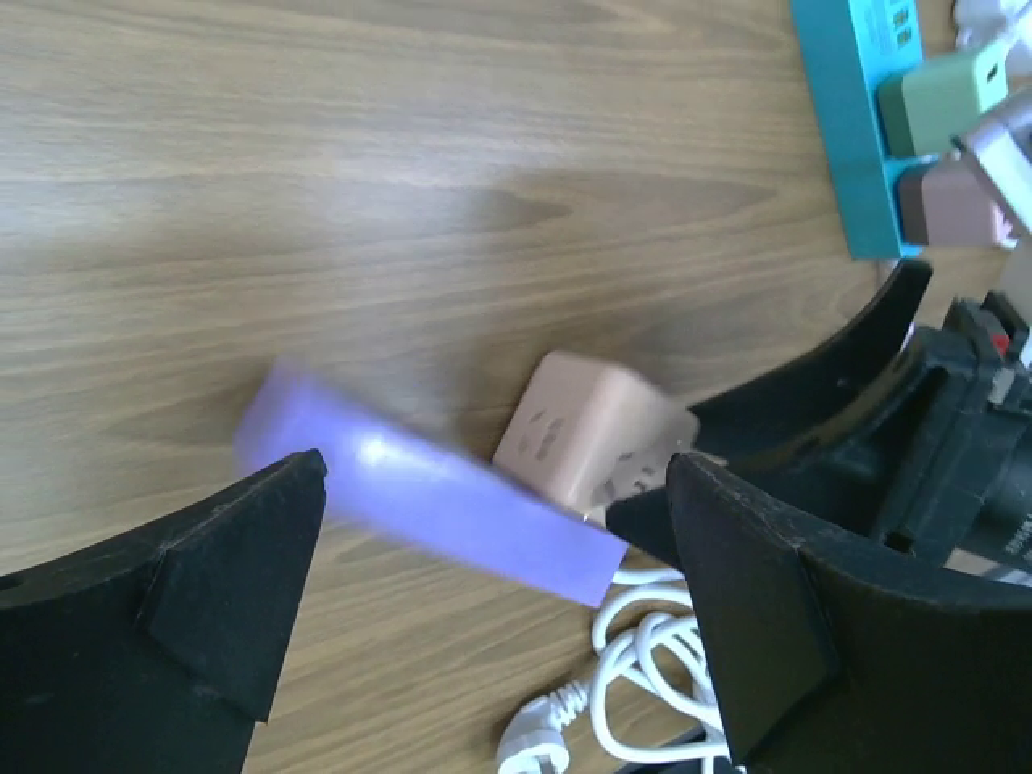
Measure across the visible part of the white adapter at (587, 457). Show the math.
True size ≈ 5.6 cm
Edges: (564, 505), (631, 371)
Apparent size = √((631 − 564)² + (505 − 371)²) = 150 px
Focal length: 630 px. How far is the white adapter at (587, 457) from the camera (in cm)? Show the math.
Depth = focal length × true size ÷ apparent size = 630 × 5.6 ÷ 150 = 23.5 cm
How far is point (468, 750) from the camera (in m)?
0.31
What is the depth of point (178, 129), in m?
0.20
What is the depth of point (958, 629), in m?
0.05
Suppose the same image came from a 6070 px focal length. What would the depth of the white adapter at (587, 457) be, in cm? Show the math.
Depth = focal length × true size ÷ apparent size = 6070 × 5.6 ÷ 150 = 226.6 cm
